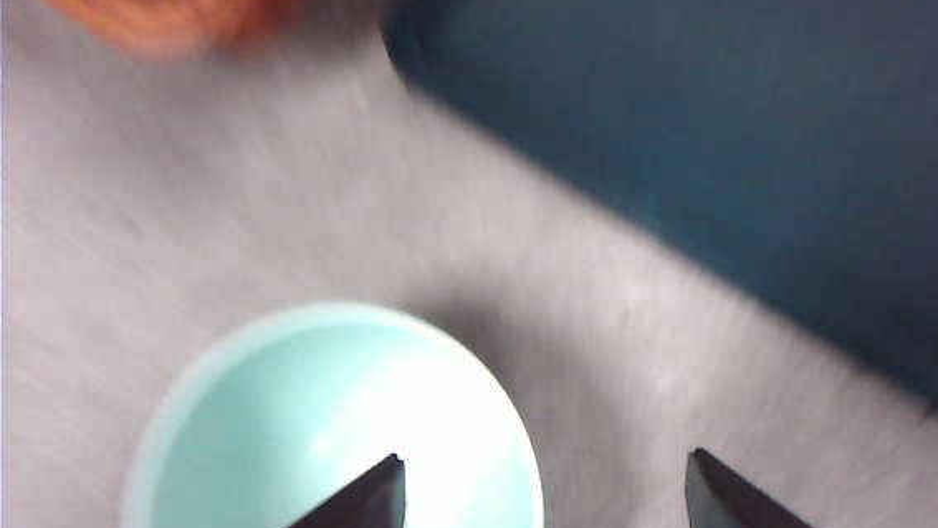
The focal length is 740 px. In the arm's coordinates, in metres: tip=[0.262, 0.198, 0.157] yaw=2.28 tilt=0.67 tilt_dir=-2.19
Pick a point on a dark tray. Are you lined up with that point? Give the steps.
Dark tray: pixel (811, 88)
Going straight down, the gripper lands at: (617, 495)
Gap right in the picture: about 0.071 m
Gap up in the picture: about 0.142 m
Picture right, in the arm's axes = (cos(yaw), sin(yaw)) = (cos(2.28), sin(2.28)) = (-0.651, 0.759)
Picture up, in the arm's axes = (-sin(yaw), cos(yaw)) = (-0.759, -0.651)
Move = gap right * picture right + gap up * picture up = 0.071 * (-0.651, 0.759) + 0.142 * (-0.759, -0.651) = (-0.154, -0.039) m
Target = tip + move = (0.262, 0.198) + (-0.154, -0.039) = (0.108, 0.159) m
Distance to move = sqrt((-0.154)^2 + (-0.039)^2) = 0.159 m
Lined up (within 0.02 m)? 0.159 >= 0.02, so no
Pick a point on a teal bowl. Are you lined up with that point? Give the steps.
Teal bowl: pixel (315, 391)
Going straight down, the gripper lands at: (617, 495)
Gap right in the picture: about -0.093 m
Gap up in the picture: about 0.031 m
Picture right, in the arm's axes = (cos(yaw), sin(yaw)) = (cos(2.28), sin(2.28)) = (-0.651, 0.759)
Picture up, in the arm's axes = (-sin(yaw), cos(yaw)) = (-0.759, -0.651)
Move = gap right * picture right + gap up * picture up = -0.093 * (-0.651, 0.759) + 0.031 * (-0.759, -0.651) = (0.037, -0.091) m
Target = tip + move = (0.262, 0.198) + (0.037, -0.091) = (0.299, 0.107) m
Distance to move = sqrt(0.037^2 + (-0.091)^2) = 0.098 m
Lined up (within 0.02 m)? 0.098 >= 0.02, so no
